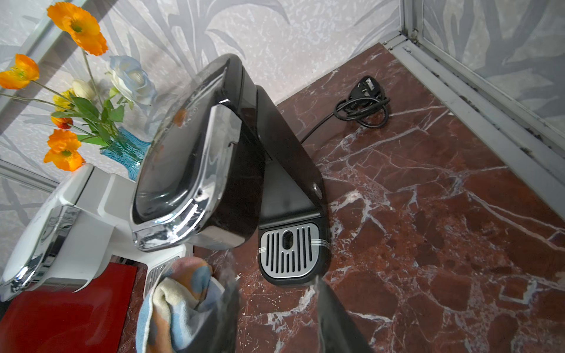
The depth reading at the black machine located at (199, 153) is 14.9 cm.
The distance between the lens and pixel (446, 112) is 30.7 cm.
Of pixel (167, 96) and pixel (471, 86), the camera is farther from pixel (167, 96).
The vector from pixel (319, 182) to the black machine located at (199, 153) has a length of 23.0 cm.
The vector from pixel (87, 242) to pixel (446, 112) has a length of 57.9 cm.
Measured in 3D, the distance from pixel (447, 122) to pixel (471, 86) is 11.8 cm.
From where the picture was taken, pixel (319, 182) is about 33.6 cm away.
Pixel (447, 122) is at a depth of 30.0 cm.
